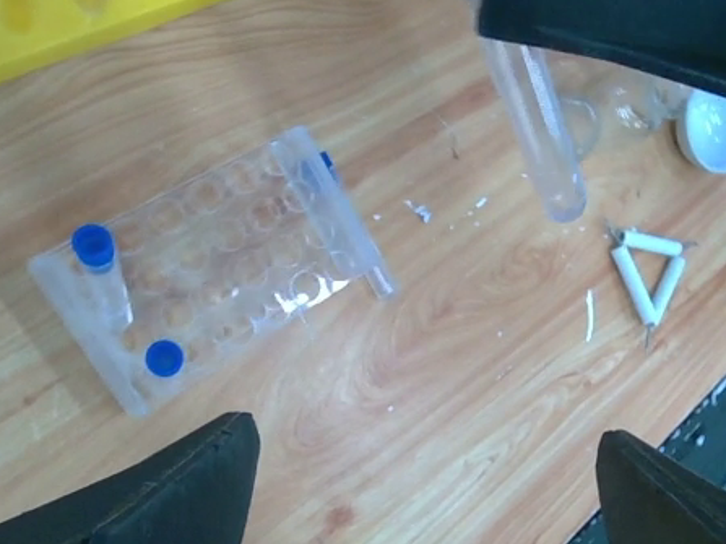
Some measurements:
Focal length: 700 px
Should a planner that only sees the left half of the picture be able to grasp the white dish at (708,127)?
No

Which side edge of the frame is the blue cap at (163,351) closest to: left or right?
Left

